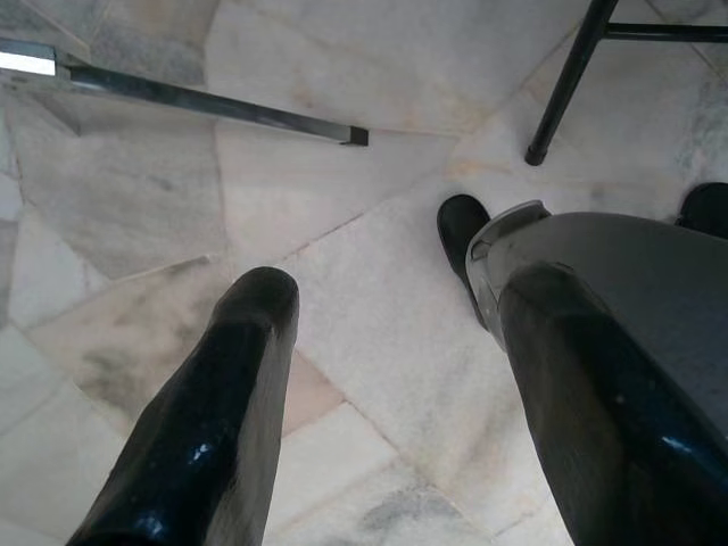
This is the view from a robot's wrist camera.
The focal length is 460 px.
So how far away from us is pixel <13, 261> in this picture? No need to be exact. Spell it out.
Sixty-one centimetres
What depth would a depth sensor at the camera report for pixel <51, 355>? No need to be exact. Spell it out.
Sixty-two centimetres
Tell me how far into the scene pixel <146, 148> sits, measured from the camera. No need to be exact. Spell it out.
Fifty-eight centimetres
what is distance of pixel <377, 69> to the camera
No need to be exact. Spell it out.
Fifty-six centimetres
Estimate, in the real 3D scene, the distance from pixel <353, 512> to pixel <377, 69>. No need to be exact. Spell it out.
Fifty-eight centimetres
